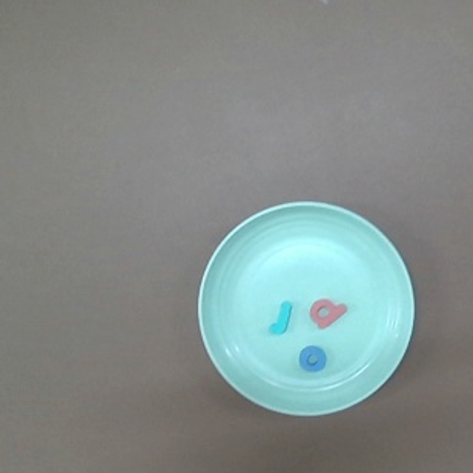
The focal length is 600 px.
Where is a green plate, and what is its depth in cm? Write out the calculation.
Position in the image: (300, 355)
Edge pixels: (198, 309), (413, 309)
Size in pixels = 413 − 198 = 215 px
True size ≈ 19.8 cm
Depth = focal length × true size ÷ size in pixels = 600 × 19.8 ÷ 215 = 55.3 cm
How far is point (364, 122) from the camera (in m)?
0.553
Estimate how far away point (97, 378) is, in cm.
57.7
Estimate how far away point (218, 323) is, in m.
0.557
